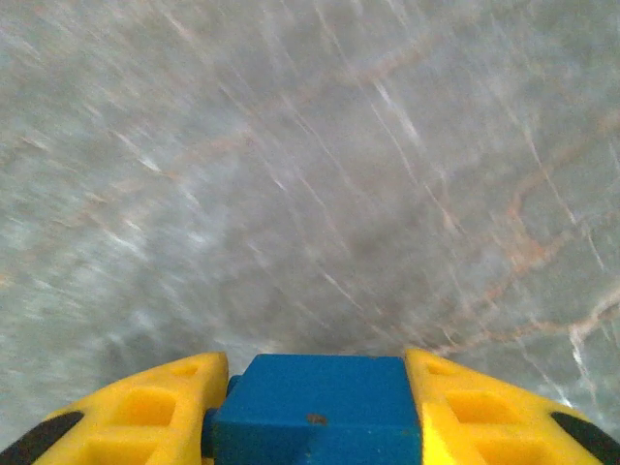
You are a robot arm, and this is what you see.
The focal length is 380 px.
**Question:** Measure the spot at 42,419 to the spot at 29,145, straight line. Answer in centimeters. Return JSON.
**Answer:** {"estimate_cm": 12.0}

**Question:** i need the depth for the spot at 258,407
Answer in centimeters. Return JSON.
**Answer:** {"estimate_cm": 7.1}

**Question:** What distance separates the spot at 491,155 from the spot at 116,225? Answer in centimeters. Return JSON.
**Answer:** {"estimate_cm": 12.8}

